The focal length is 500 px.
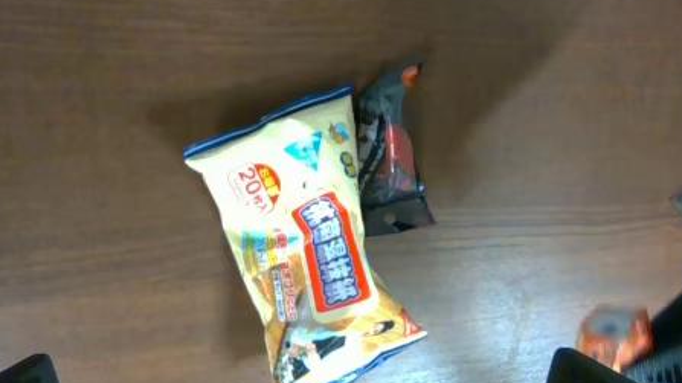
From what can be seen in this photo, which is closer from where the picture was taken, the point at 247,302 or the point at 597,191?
the point at 247,302

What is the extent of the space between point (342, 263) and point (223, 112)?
0.143m

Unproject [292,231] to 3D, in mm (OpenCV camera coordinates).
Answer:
(-36, 29, 362)

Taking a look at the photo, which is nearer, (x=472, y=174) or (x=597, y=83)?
(x=472, y=174)

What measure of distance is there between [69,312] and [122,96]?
0.162 m

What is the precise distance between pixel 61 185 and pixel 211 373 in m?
0.184

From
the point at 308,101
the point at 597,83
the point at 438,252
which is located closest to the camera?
the point at 308,101

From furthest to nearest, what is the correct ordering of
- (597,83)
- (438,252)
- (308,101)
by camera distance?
(597,83) → (438,252) → (308,101)

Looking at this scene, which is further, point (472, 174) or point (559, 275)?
point (559, 275)

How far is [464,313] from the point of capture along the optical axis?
457 millimetres

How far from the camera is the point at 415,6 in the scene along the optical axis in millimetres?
411

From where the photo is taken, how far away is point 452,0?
0.421 metres

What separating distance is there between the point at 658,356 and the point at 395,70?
265 millimetres

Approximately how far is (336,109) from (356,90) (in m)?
0.038

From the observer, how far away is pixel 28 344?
0.340 m

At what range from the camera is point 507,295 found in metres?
0.470

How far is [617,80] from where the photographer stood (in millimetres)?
484

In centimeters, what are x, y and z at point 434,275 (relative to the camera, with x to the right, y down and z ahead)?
(8.1, 7.4, 44.3)

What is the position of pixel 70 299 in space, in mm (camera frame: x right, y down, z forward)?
(-198, 79, 347)

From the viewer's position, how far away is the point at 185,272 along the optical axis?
1.221 feet

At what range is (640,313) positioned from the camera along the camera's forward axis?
0.303 m

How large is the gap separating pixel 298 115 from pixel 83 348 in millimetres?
236

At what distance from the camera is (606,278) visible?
0.506 m
